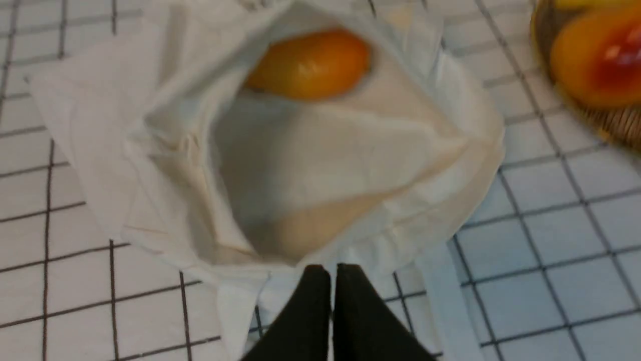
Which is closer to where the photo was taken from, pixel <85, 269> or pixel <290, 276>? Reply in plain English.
Pixel <290, 276> is the nearer one.
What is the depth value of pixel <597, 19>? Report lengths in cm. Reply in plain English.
The depth is 32.5 centimetres.
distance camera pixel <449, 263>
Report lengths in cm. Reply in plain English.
I'd estimate 31.5 centimetres.
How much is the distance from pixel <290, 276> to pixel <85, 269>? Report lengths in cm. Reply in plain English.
Looks like 17.1 centimetres.
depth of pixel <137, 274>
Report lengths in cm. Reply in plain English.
Its depth is about 33.2 centimetres.
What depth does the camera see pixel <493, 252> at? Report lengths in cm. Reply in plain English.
Roughly 32.2 centimetres from the viewpoint.
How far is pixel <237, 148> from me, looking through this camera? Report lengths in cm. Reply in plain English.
About 35.6 centimetres.
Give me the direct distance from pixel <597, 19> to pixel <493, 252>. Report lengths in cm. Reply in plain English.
18.4 centimetres or so.
